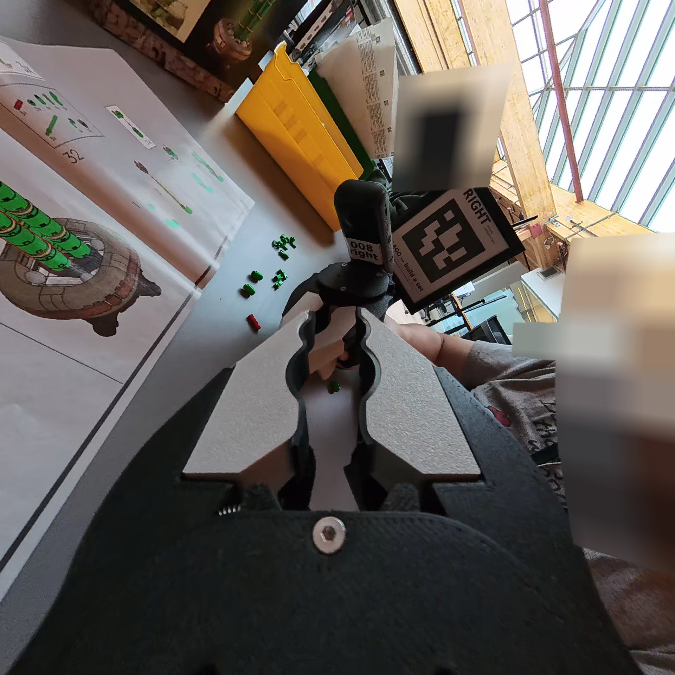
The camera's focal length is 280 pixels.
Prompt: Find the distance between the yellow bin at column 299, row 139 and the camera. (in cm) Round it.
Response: 48 centimeters

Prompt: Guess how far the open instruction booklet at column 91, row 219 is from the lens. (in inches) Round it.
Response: 7 inches

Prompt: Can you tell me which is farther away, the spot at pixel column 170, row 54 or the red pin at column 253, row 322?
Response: The spot at pixel column 170, row 54

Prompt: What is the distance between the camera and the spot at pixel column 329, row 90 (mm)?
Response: 729 millimeters

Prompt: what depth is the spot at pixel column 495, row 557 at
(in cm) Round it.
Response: 5 centimeters

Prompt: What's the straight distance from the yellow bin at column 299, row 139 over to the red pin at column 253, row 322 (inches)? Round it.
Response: 15 inches

